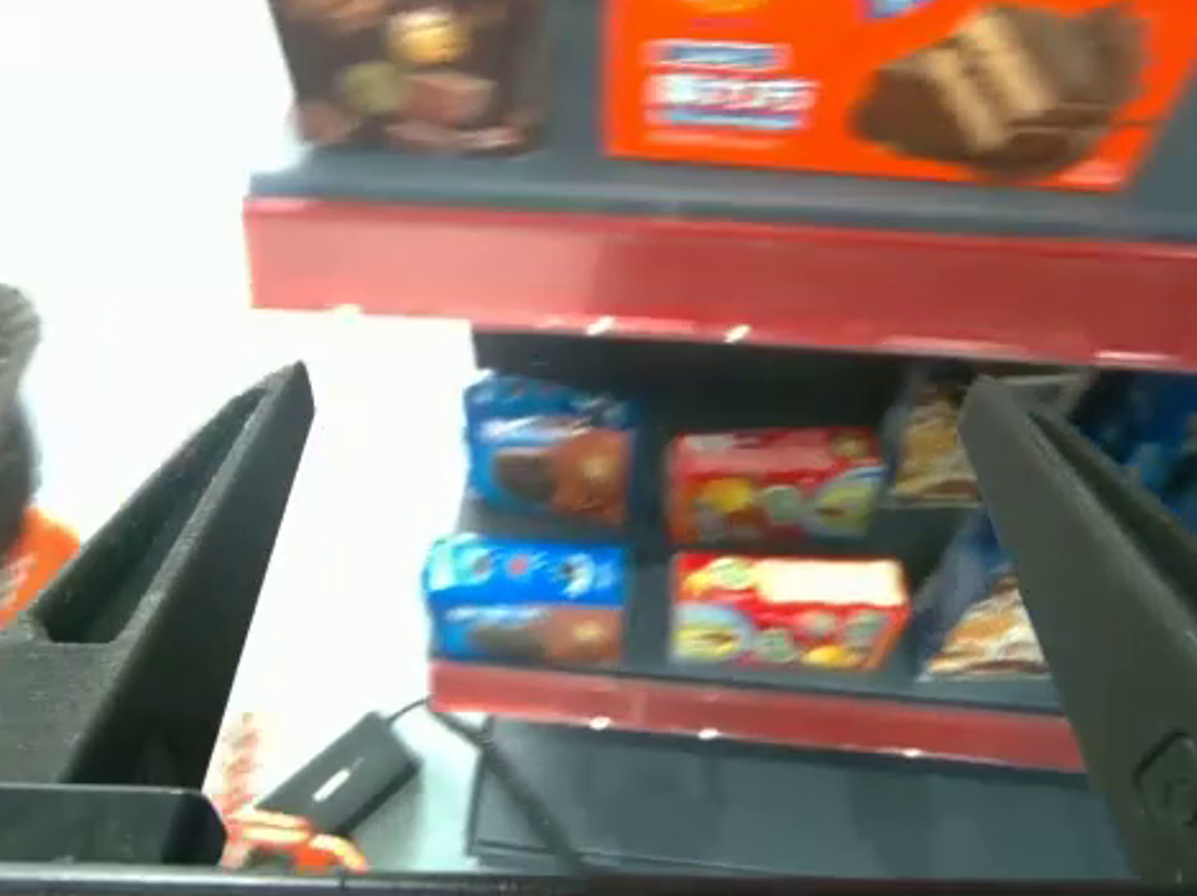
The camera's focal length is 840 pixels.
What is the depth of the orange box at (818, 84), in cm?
21.5
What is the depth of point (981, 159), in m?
0.236
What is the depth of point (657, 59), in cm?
22.0
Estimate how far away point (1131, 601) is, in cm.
8.6
